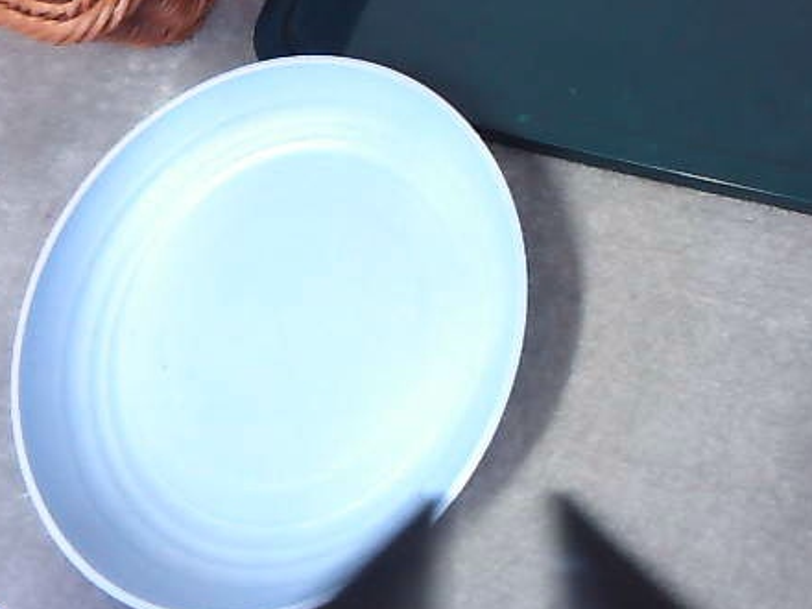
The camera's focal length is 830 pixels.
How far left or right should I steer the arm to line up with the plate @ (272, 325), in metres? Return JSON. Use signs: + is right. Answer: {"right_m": -0.084}
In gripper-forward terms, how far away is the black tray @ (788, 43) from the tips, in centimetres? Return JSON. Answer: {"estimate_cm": 18.4}
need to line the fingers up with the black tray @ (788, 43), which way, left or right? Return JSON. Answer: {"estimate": "right"}
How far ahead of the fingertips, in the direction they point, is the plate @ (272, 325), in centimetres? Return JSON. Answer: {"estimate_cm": 18.6}
